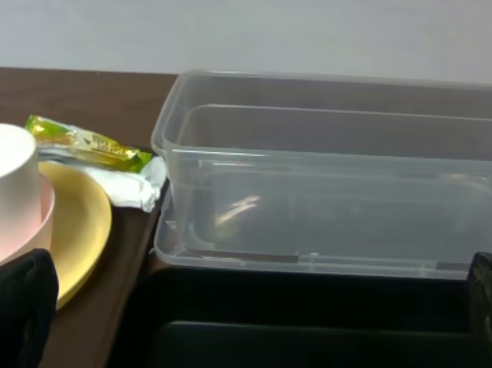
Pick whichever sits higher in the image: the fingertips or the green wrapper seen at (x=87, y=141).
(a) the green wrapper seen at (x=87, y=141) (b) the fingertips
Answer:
a
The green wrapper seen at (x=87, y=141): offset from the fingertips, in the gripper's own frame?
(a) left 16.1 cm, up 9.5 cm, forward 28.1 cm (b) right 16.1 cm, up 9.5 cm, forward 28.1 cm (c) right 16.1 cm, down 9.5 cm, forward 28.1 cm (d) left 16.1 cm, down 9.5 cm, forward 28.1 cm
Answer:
d
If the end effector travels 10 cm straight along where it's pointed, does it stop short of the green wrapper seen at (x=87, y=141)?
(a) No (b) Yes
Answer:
b
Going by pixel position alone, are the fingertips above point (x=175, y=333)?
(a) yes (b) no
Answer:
a
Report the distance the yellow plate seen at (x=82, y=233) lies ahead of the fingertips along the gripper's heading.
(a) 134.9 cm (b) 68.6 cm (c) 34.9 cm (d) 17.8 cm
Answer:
d
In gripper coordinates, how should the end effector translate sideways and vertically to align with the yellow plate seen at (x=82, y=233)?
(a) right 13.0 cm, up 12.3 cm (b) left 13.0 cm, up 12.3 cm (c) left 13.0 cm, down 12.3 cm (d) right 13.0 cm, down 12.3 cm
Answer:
c
